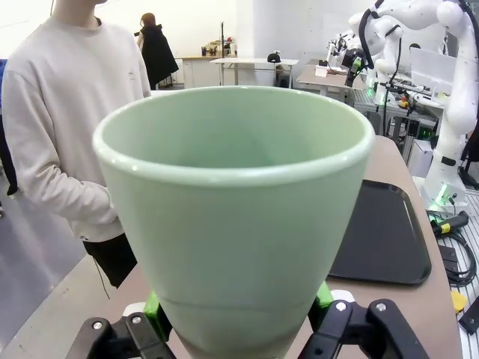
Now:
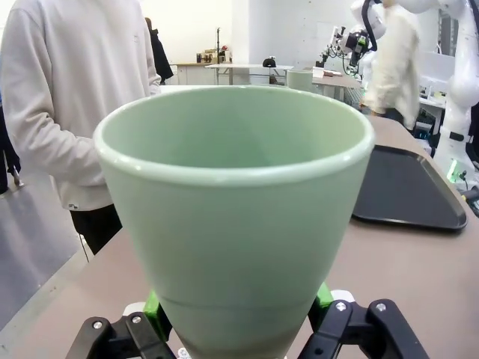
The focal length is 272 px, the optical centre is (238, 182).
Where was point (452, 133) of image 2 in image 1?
[444, 158]
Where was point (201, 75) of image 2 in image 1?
[206, 69]
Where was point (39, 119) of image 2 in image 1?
[47, 172]
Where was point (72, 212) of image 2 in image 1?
[83, 241]
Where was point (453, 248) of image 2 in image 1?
[408, 301]
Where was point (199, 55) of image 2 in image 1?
[204, 48]
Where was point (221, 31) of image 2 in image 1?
[226, 25]
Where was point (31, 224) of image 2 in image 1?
[42, 225]
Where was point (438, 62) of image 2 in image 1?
[443, 63]
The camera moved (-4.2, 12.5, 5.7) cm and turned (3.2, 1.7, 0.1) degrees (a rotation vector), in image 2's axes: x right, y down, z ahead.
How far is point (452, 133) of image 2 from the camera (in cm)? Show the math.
In image 1: (444, 158)
Lens distortion: too large to triangulate
Depth ≈ 71.6 cm
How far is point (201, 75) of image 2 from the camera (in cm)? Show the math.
In image 1: (206, 69)
Lens distortion: too large to triangulate
Depth ≈ 423.6 cm
